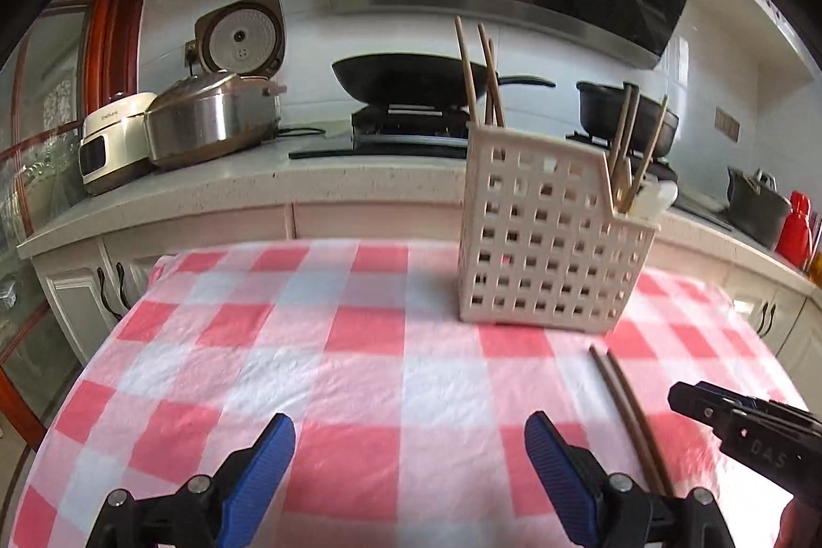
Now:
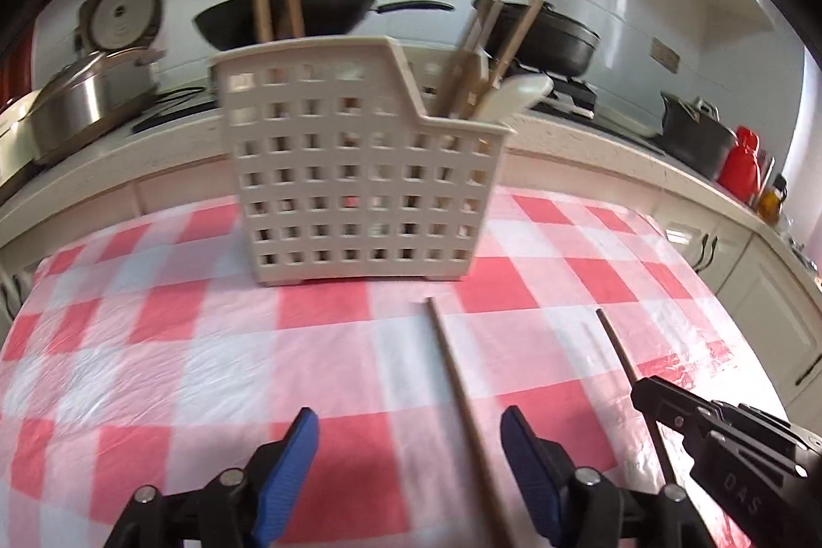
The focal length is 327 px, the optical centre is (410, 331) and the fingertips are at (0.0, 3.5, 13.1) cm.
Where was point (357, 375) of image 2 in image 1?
[556, 397]
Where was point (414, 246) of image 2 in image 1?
[585, 305]
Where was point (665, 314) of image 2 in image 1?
[738, 369]
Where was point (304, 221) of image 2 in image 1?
[516, 274]
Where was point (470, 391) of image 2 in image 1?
[633, 414]
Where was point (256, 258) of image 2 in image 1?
[469, 297]
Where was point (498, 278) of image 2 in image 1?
[629, 336]
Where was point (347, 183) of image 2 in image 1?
[554, 251]
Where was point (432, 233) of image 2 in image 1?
[598, 297]
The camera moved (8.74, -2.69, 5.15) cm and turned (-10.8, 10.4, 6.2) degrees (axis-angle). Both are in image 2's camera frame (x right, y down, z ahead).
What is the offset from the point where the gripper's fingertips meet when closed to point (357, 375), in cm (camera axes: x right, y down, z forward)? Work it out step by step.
In image 1: (556, 397)
Lens distortion: too large to triangulate
Estimated depth ~ 16.3 cm
Right of the camera = (x - centre x) * depth / focal length = (357 - 410) * 16.3 / 327 = -2.6 cm
Down from the camera = (y - centre y) * depth / focal length = (375 - 331) * 16.3 / 327 = 2.2 cm
From the fingertips = (right, down, depth) - fingertips = (-2.6, 2.2, 16.3) - (0.0, 3.5, 13.1) = (-2.6, -1.3, 3.2) cm
Is that point where the fingertips would close? no
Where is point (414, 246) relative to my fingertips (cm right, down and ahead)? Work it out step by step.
In image 1: (585, 305)
Lens distortion: too large to triangulate
Estimated depth ~ 19.1 cm
Right of the camera ~ 0.3 cm
Down from the camera ~ -5.1 cm
From the fingertips = (right, down, depth) - fingertips = (0.3, -5.1, 19.1) - (0.0, 3.5, 13.1) = (0.3, -8.6, 6.0) cm
Is that point where the fingertips would close? no
